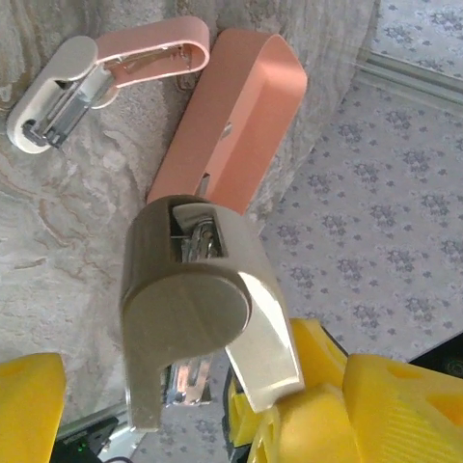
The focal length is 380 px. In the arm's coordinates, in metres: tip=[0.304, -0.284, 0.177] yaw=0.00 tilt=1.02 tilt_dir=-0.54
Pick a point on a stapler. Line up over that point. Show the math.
Stapler: at (93, 73)
Where the gripper would land: left of the picture
Gap right in the picture ≈ 0.092 m
Gap up in the picture ≈ -0.007 m
Picture right, in the arm's axes = (cos(yaw), sin(yaw)) = (cos(0.00), sin(0.00)) = (1.000, 0.000)
Picture up, in the arm's axes = (-sin(yaw), cos(yaw)) = (0.000, 1.000)
Move = gap right × picture right + gap up × picture up = 0.092 × (1.000, 0.000) + (-0.007) × (0.000, 1.000) = (0.092, -0.007) m
Goal = tip + move = (0.304, -0.284) + (0.092, -0.007) = (0.396, -0.291) m
Distance to move = √(0.092² + (-0.007)²) = 0.092 m
Lined up to begin with (within 0.02 m)? 0.092 ≥ 0.02, so no
